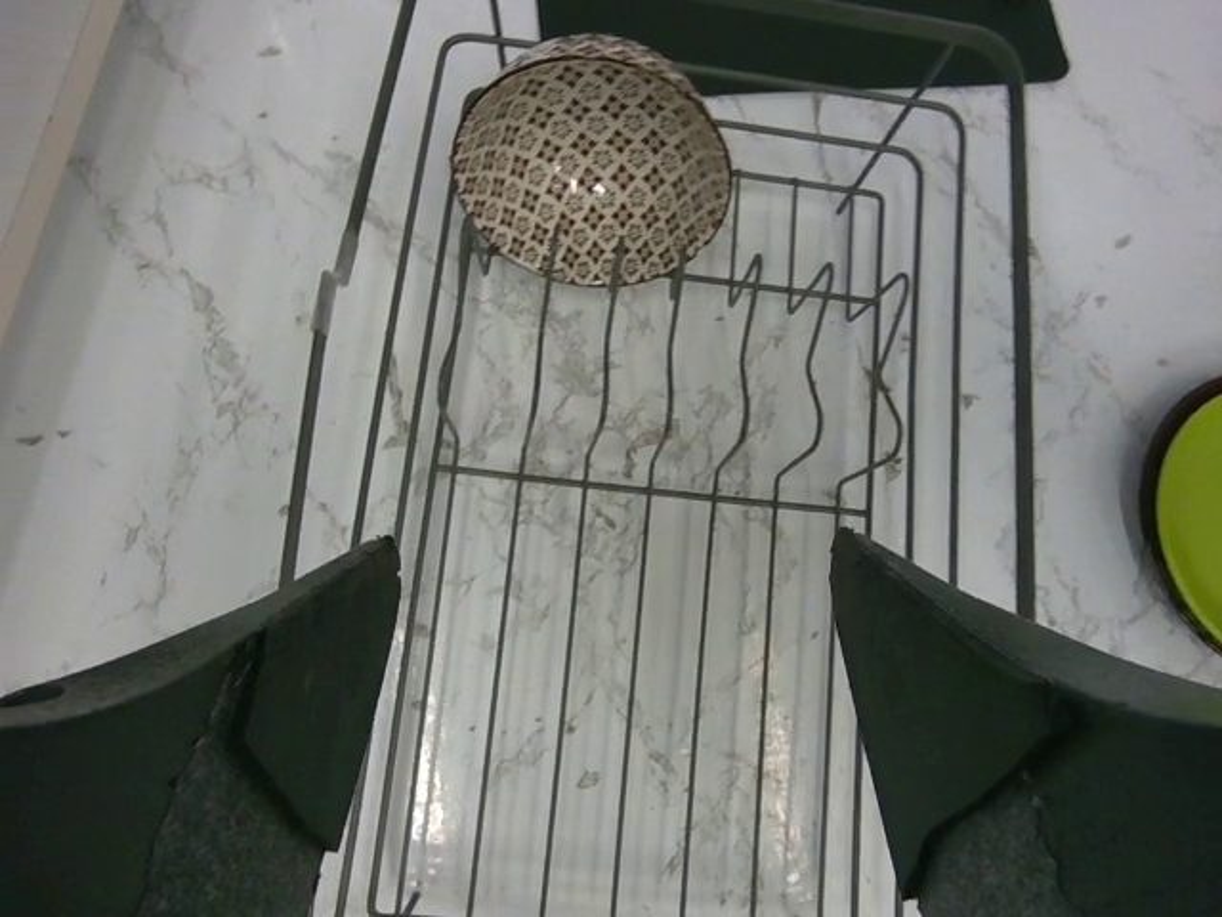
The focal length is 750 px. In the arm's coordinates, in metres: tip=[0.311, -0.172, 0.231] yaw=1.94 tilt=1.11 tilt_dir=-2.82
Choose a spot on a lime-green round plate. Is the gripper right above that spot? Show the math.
Lime-green round plate: at (1190, 472)
Going straight down, the gripper lands at: (575, 604)
Offset right in the picture ≈ 0.313 m
Offset up in the picture ≈ 0.064 m
Picture right, in the arm's axes = (cos(yaw), sin(yaw)) = (cos(1.94), sin(1.94)) = (-0.361, 0.933)
Picture up, in the arm's axes = (-sin(yaw), cos(yaw)) = (-0.933, -0.361)
Move = offset right × picture right + offset up × picture up = 0.313 × (-0.361, 0.933) + 0.064 × (-0.933, -0.361) = (-0.173, 0.269) m
Target = tip + move = (0.311, -0.172) + (-0.173, 0.269) = (0.138, 0.097) m
Distance to move = √((-0.173)² + 0.269²) = 0.320 m
Lined up (within 0.02 m)? 0.320 ≥ 0.02, so no
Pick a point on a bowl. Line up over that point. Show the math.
Bowl: at (592, 161)
Going straight down, the gripper lands at: (575, 604)
Offset right in the picture ≈ 0.003 m
Offset up in the picture ≈ 0.184 m
Picture right, in the arm's axes = (cos(yaw), sin(yaw)) = (cos(1.94), sin(1.94)) = (-0.361, 0.933)
Picture up, in the arm's axes = (-sin(yaw), cos(yaw)) = (-0.933, -0.361)
Move = offset right × picture right + offset up × picture up = 0.003 × (-0.361, 0.933) + 0.184 × (-0.933, -0.361) = (-0.173, -0.064) m
Target = tip + move = (0.311, -0.172) + (-0.173, -0.064) = (0.138, -0.236) m
Distance to move = √((-0.173)² + (-0.064)²) = 0.184 m
Already lined up (within 0.02 m)? 0.184 ≥ 0.02, so no
